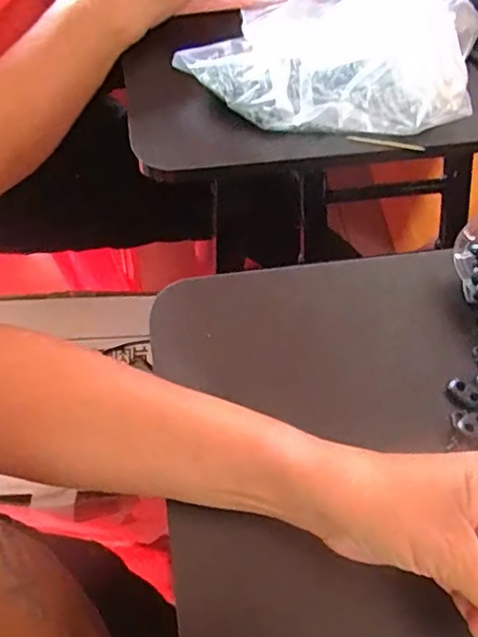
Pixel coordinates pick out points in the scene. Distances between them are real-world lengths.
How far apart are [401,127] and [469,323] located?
159 millimetres

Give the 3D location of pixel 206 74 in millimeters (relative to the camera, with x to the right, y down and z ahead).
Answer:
(-24, -184, 460)

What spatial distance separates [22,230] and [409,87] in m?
0.414

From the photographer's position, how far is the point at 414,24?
1.471 feet

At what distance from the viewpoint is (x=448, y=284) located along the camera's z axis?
1.368ft

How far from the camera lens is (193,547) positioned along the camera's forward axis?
1.168 ft

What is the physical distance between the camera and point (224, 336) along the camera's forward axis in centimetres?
40.0

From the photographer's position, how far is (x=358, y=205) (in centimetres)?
65.0

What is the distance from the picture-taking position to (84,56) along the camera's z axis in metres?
0.482

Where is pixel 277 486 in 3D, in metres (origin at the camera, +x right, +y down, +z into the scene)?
(0.019, 0.081, 0.290)

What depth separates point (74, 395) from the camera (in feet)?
1.019

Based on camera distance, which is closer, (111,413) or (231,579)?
(111,413)

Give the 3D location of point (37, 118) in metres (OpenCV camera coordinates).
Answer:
(-0.158, -0.157, 0.477)

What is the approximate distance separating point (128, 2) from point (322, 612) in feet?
1.500

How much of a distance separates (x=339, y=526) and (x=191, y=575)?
0.115m

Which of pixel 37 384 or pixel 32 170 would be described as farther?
pixel 32 170

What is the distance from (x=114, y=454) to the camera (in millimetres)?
307

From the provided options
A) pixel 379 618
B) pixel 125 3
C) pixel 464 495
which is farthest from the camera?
pixel 125 3

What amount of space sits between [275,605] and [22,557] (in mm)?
150

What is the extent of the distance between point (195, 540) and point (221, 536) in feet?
0.051

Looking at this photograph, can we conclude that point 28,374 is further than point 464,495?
Yes

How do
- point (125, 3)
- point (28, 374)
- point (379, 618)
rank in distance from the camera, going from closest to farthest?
1. point (28, 374)
2. point (379, 618)
3. point (125, 3)

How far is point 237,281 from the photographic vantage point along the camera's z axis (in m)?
0.404
